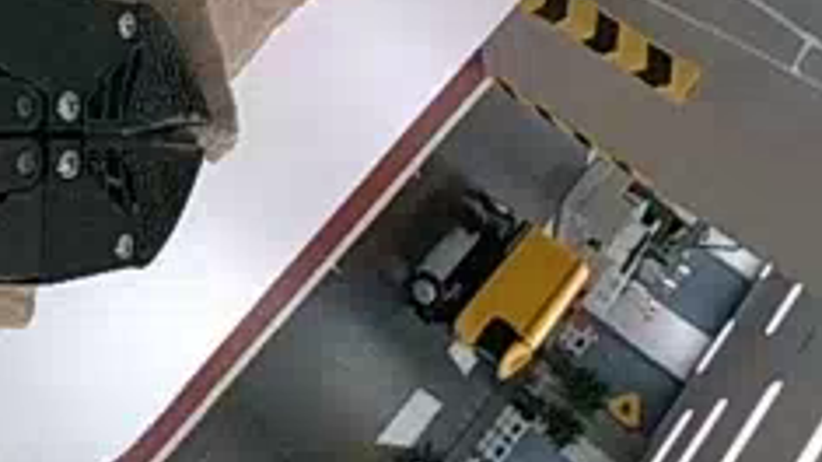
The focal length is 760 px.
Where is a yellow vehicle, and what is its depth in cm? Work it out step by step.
Location: (498, 281)
Edge pixels: (460, 338), (535, 228)
Size in pixels = √((535 − 460)² + (338 − 228)²) = 133 px
Physical size ≈ 70.9 cm
Depth = focal length × physical size / size in pixels = 760 × 70.9 / 133 = 405.1 cm
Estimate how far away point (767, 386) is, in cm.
826.6
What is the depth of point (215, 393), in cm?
292.7
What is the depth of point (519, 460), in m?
14.19
